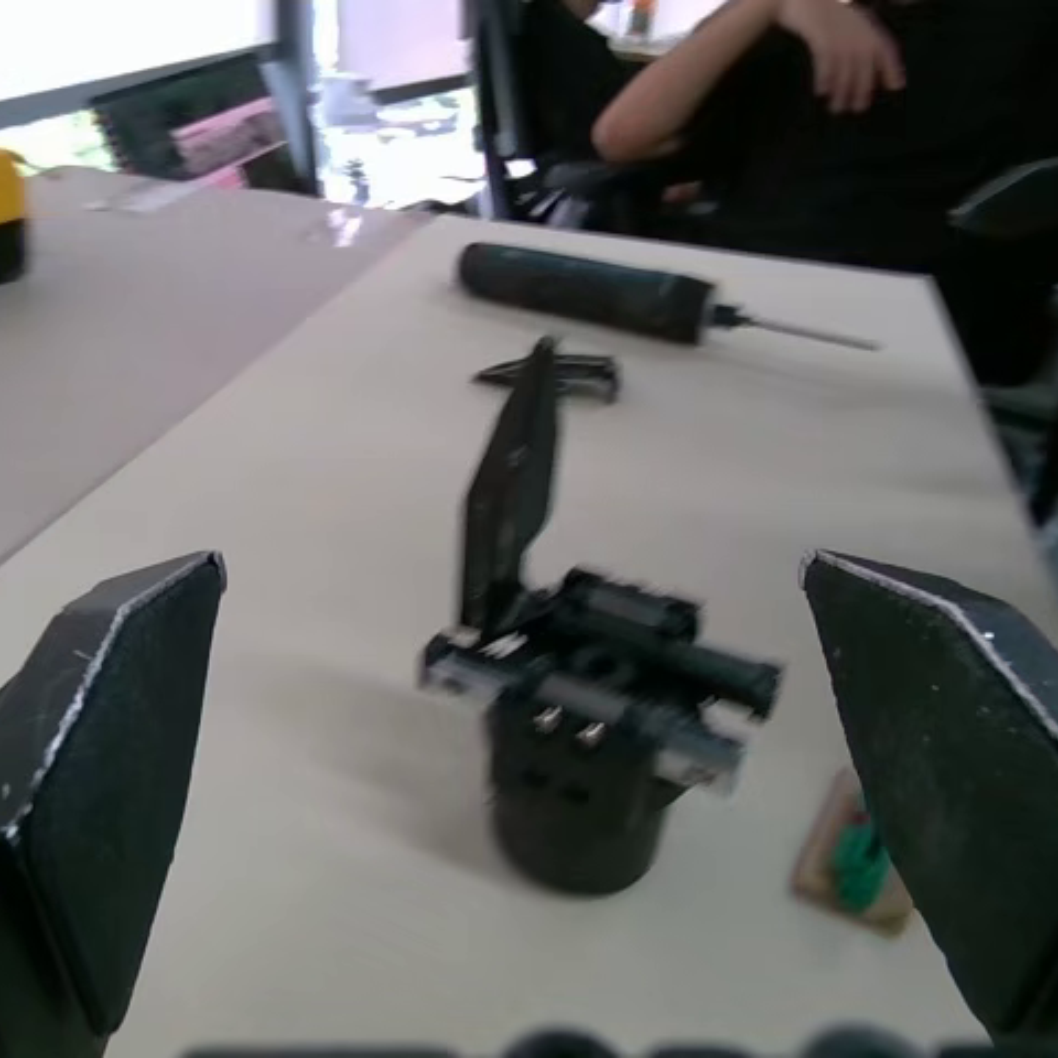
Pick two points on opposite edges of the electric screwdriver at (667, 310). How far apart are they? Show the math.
Actual size: about 4.0 cm
Opposite edges: (661, 338), (675, 274)
Size in the image = sqrt((675 - 661)^2 + (338 - 274)^2) = 66 px
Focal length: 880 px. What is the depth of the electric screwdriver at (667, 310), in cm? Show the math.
Depth = focal length * actual size / size in the image = 880 * 4.0 / 66 = 53.3 cm
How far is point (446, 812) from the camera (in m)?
0.25
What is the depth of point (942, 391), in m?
0.50
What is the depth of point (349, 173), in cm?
126.5
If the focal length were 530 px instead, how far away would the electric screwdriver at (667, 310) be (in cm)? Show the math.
Depth = focal length * actual size / size in the image = 530 * 4.0 / 66 = 32.1 cm
